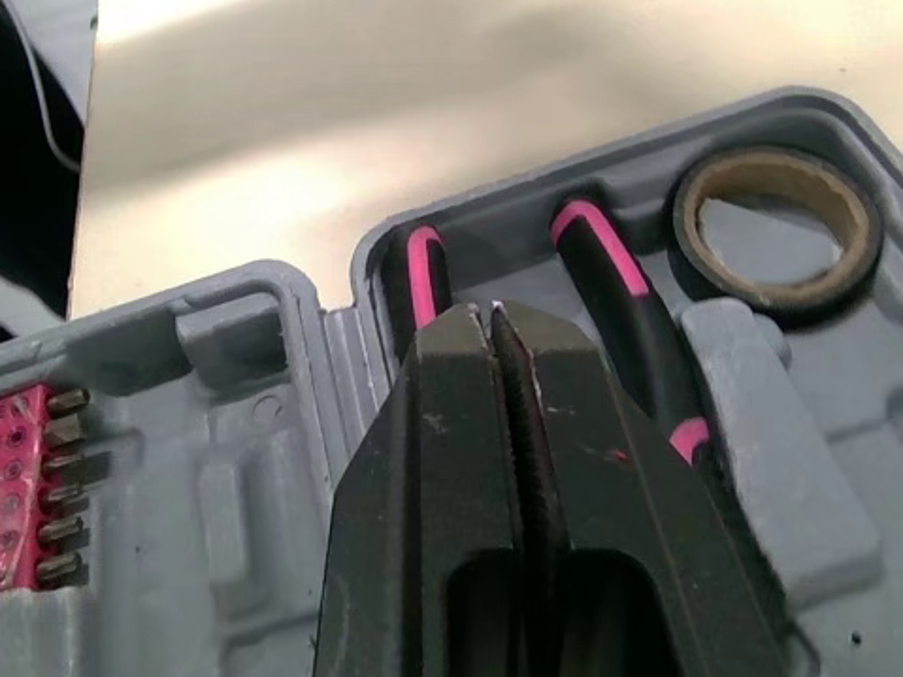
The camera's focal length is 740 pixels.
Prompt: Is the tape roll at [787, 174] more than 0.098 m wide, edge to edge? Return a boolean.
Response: false

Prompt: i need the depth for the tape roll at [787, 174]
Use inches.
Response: Estimated at 6.5 in.

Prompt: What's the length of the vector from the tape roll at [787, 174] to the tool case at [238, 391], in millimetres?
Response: Roughly 134 mm.

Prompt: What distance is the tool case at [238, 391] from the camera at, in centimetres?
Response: I'd say 17.2 cm.

